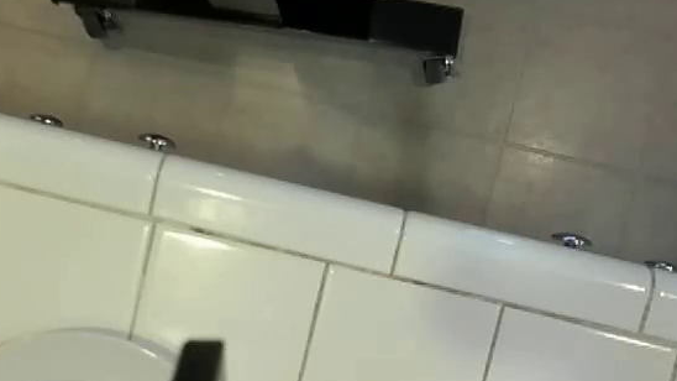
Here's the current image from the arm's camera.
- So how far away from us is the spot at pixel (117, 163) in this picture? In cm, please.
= 57
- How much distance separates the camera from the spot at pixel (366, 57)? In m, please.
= 1.52
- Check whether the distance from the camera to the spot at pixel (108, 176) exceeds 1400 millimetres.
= No
